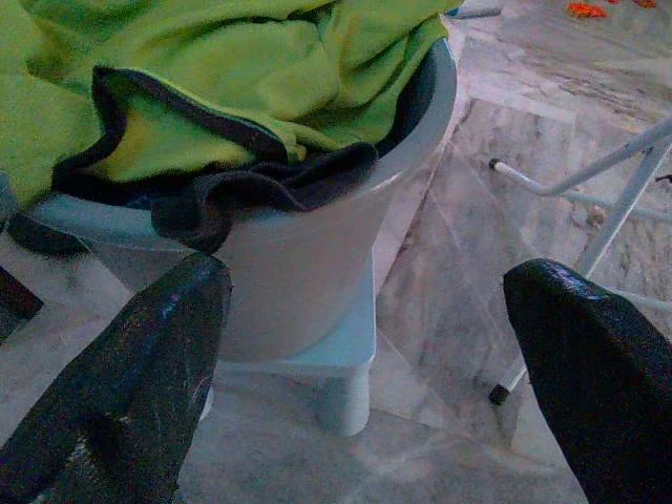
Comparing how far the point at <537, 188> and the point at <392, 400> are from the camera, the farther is the point at <537, 188>.
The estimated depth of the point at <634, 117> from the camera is one thousand two hundred eleven millimetres.
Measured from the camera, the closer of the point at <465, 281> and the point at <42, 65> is the point at <42, 65>.
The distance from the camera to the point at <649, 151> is six hundred six millimetres.
